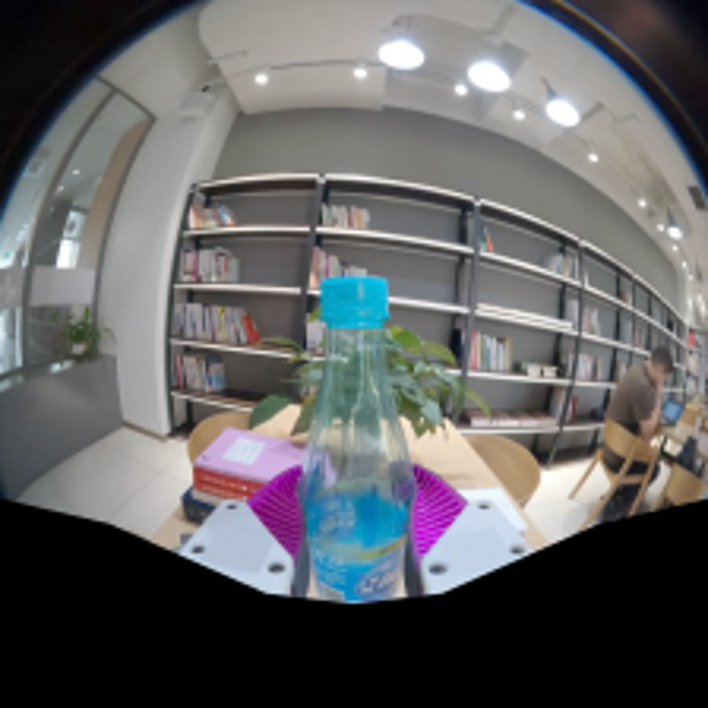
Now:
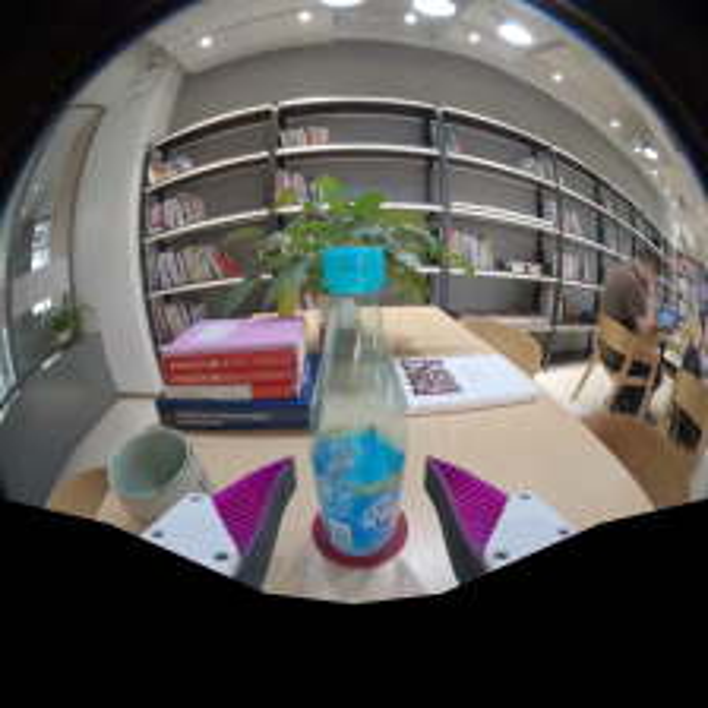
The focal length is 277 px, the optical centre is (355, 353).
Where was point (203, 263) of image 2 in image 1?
[229, 326]
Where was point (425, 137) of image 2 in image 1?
[460, 231]
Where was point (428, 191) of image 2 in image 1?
[456, 289]
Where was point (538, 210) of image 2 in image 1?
[560, 310]
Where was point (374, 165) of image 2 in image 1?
[408, 257]
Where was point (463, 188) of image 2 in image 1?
[490, 287]
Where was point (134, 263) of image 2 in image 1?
[161, 305]
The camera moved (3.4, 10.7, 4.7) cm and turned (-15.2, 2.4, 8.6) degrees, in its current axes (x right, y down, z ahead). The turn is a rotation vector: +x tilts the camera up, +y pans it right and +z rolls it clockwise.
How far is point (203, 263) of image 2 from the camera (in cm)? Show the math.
In image 1: (229, 326)
Lens distortion: too large to triangulate
Estimated depth: about 166.5 cm
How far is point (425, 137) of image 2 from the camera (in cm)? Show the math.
In image 1: (460, 231)
Lens distortion: too large to triangulate
Estimated depth: about 154.6 cm
